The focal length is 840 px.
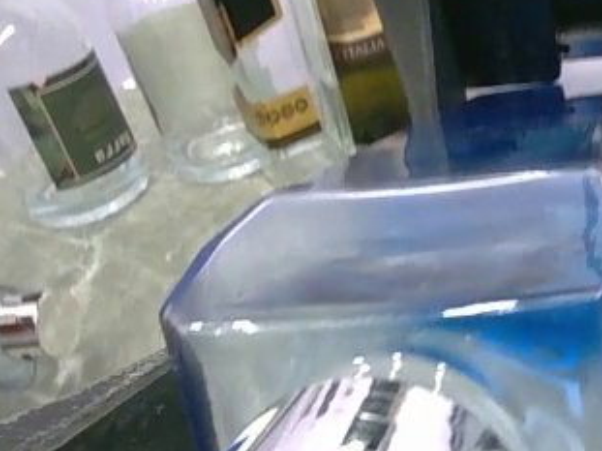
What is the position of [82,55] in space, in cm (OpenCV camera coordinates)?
(-14.7, -11.9, 64.2)

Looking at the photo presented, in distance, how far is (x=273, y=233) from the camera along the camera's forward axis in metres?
0.118

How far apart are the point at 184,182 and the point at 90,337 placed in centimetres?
18.1

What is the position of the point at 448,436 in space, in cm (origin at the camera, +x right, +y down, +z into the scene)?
(1.4, 2.1, 8.0)

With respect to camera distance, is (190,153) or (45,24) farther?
(190,153)

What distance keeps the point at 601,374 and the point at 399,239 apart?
3.2 centimetres

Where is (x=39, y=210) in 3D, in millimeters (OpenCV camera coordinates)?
(-186, -11, 680)

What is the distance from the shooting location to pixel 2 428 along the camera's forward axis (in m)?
0.107

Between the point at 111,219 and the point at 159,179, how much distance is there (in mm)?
58

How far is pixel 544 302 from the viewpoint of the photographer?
8.8 centimetres

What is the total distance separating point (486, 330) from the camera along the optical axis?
0.297 ft

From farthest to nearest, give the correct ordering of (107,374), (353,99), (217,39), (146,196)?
1. (146,196)
2. (353,99)
3. (217,39)
4. (107,374)

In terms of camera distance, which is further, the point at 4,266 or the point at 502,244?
the point at 4,266

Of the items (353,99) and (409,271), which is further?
(353,99)

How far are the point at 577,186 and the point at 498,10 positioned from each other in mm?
203

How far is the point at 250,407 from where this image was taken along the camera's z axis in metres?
0.105

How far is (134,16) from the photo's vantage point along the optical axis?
64.1 centimetres

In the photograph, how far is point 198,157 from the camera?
27.36 inches

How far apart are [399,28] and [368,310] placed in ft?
0.647

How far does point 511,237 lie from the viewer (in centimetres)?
10.1

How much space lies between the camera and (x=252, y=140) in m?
0.687

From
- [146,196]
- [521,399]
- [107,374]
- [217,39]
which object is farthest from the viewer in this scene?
[146,196]
